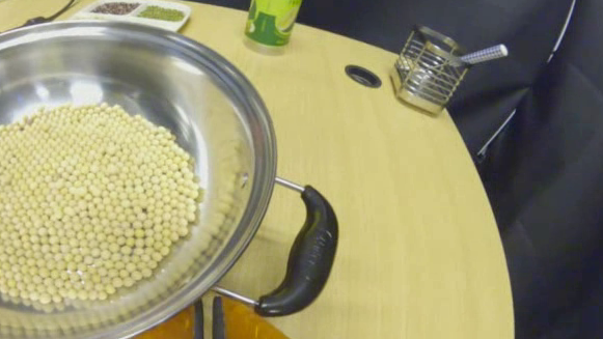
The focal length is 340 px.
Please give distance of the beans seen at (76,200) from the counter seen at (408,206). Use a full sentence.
From the beans seen at (76,200) to the counter seen at (408,206) it is 0.264m.

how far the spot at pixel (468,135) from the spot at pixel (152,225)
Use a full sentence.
The spot at pixel (152,225) lies at a distance from the spot at pixel (468,135) of about 0.911m.

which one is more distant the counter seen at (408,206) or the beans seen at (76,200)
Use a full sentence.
Of the counter seen at (408,206) and the beans seen at (76,200), the one with the larger depth is the counter.

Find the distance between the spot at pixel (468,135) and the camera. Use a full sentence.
The range from the camera to the spot at pixel (468,135) is 0.868m.

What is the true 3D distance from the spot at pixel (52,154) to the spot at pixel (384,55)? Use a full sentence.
A string stretched from the spot at pixel (52,154) to the spot at pixel (384,55) would measure 0.556m.

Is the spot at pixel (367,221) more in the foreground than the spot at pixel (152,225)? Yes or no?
no

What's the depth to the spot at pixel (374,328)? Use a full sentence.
The spot at pixel (374,328) sits 0.198m from the camera.

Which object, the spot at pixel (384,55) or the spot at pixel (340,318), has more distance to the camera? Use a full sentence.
Between the spot at pixel (384,55) and the spot at pixel (340,318), the more distant from the lens is the spot at pixel (384,55).

